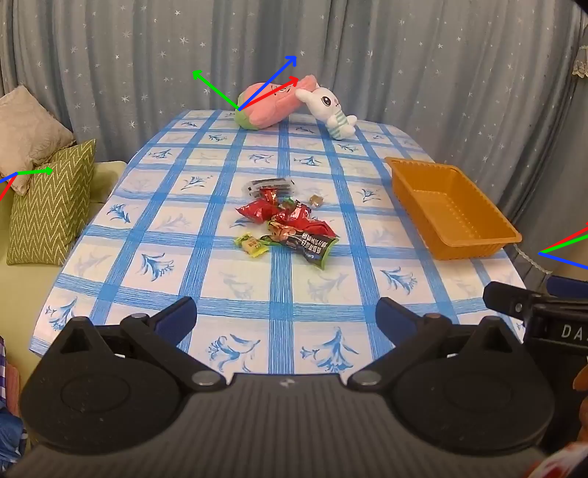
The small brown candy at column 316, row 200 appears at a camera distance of four hundred eighty-four millimetres.
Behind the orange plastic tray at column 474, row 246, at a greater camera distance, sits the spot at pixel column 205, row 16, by three hundred fifteen millimetres.
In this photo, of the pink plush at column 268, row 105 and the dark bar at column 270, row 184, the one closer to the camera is the dark bar.
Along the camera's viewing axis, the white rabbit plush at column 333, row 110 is six hundred seventy-one millimetres out.
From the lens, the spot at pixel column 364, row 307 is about three hundred thirty-four millimetres away.
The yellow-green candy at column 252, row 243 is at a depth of three hundred eighty-nine millimetres.
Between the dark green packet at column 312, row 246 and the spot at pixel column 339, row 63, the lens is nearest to the dark green packet at column 312, row 246.
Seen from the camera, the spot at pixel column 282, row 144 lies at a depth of six hundred sixty-eight millimetres.
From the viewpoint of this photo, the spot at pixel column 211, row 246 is three hundred ninety-one millimetres away.
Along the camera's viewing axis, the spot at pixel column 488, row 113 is eight hundred ninety-seven millimetres out.
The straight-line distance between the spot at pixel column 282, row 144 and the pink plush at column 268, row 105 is one hundred sixteen millimetres.
